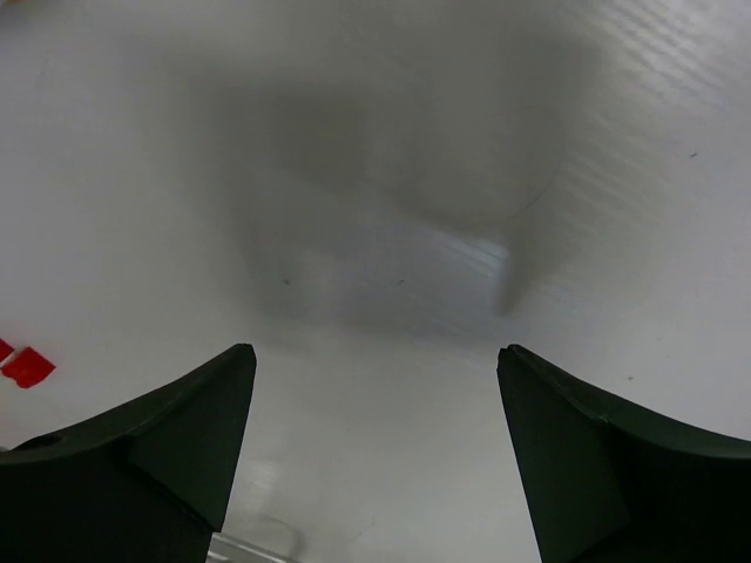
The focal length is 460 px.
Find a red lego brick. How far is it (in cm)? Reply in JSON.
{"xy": [29, 366], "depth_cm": 22.1}
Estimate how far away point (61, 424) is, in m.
0.259
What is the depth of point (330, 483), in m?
0.247
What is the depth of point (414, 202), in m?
0.138
